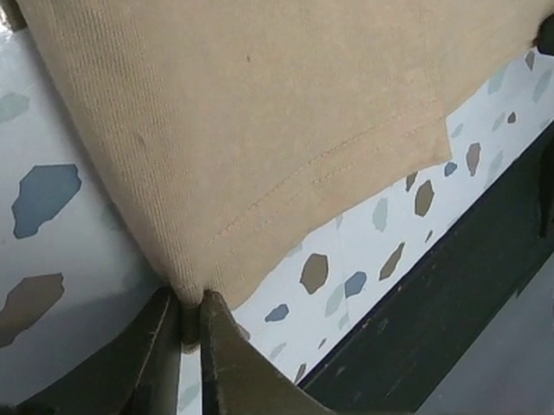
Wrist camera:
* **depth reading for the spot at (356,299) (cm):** 23.4
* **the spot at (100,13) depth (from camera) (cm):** 9.8
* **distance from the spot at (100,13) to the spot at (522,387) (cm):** 54.4
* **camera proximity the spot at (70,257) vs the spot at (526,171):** spot at (70,257)
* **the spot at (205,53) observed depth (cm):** 12.1
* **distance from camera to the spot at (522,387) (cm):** 53.0
